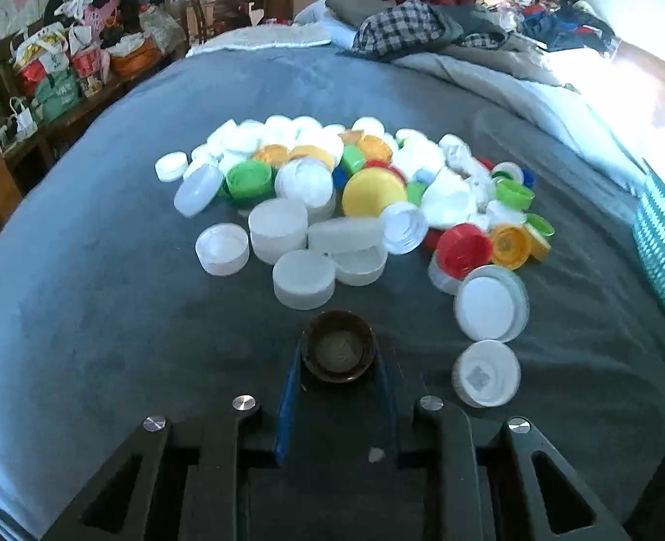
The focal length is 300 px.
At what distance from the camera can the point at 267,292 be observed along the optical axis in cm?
15.2

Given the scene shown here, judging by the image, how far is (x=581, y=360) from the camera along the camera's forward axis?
128 mm

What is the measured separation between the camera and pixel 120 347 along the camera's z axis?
0.400 feet

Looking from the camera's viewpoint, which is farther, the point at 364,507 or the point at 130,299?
the point at 130,299

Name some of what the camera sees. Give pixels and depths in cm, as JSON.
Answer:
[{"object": "dark brown cap", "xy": [338, 347], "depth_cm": 11.5}, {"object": "larger white lid", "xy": [489, 302], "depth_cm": 13.8}, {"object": "small white cap", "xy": [486, 372], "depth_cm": 11.7}, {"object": "grey blanket", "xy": [89, 293], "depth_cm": 13.9}]

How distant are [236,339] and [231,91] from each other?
0.386 meters

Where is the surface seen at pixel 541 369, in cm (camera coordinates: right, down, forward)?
(11.2, 5.3, 12.5)

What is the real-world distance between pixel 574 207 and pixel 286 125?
0.319 meters

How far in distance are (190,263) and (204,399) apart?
81 mm

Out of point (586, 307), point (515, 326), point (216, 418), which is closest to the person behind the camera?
point (216, 418)

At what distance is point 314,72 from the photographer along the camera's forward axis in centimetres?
45.0

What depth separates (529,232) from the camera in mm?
177

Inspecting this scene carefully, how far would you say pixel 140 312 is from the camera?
136mm

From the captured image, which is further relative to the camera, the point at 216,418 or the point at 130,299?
the point at 130,299

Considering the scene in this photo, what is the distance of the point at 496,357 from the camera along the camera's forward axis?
118mm

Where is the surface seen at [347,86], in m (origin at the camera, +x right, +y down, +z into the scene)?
(0.023, -0.292, 0.409)

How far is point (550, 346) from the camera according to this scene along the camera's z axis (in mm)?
135
